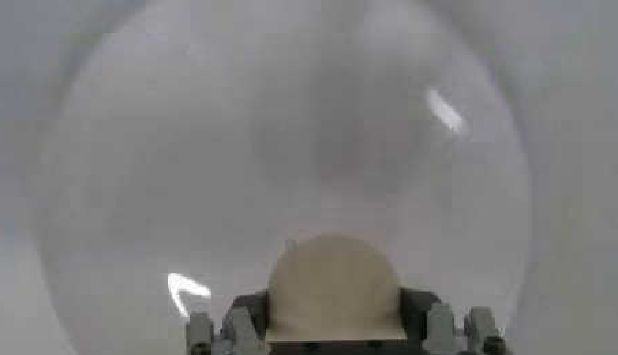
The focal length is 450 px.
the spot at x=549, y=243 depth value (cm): 31.8
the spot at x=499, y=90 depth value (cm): 32.2
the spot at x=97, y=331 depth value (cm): 28.1
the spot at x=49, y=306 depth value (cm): 29.8
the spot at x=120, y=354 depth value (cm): 28.3
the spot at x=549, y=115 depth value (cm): 32.4
